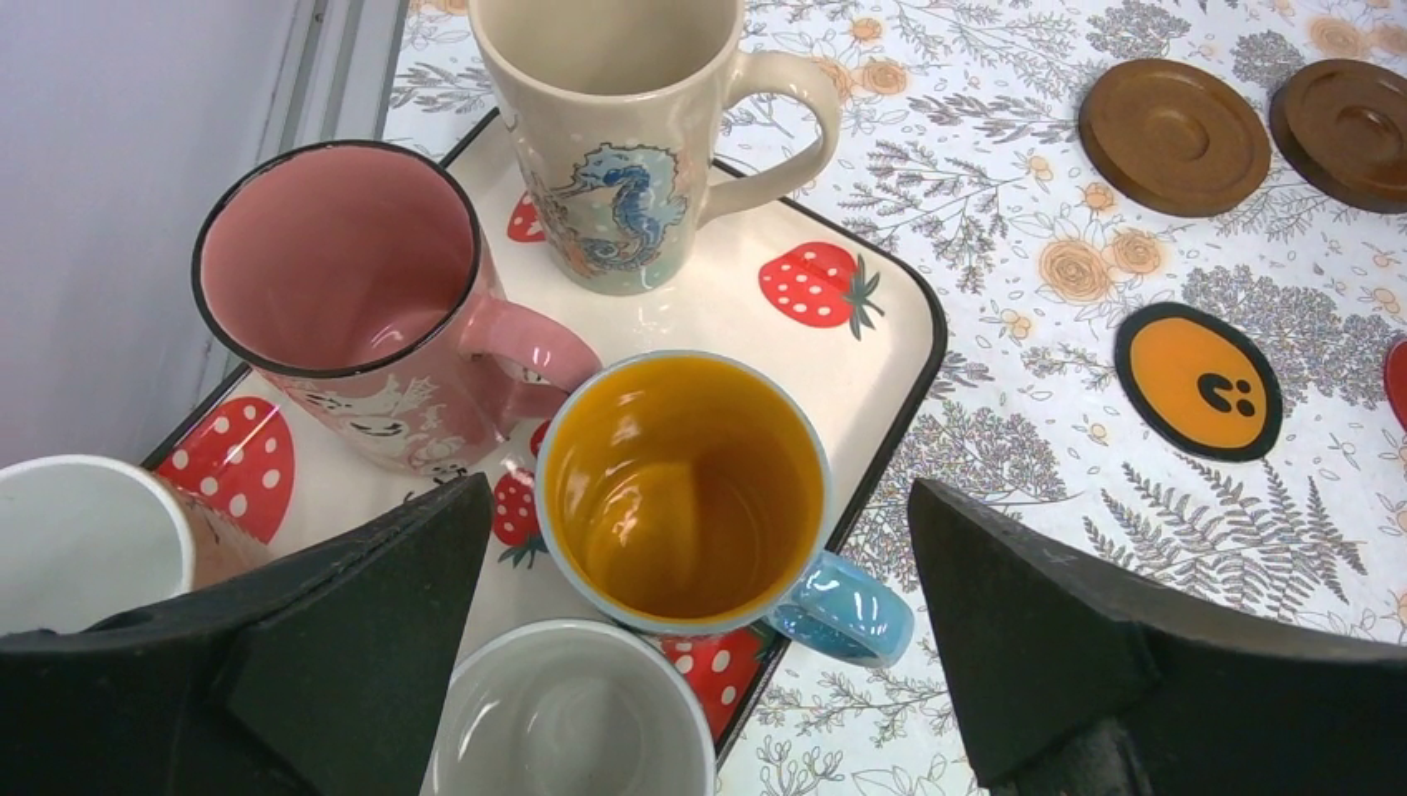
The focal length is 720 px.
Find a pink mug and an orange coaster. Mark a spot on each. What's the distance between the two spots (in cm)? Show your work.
Pink mug: pixel (344, 281), depth: about 27.9 cm
Orange coaster: pixel (1198, 382), depth: about 36.4 cm
Offset across the image: about 39.8 cm
Depth offset = 36.4 - 27.9 = 8.5 cm
Distance = sqrt(offset across the image^2 + depth offset^2) = sqrt(39.8^2 + 8.5^2) = 40.7 cm
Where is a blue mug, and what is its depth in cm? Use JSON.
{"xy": [686, 506], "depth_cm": 31.1}
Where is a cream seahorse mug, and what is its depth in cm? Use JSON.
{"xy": [618, 73], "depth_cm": 30.6}
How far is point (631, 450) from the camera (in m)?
0.29
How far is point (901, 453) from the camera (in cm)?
33.9
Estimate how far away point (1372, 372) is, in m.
0.38
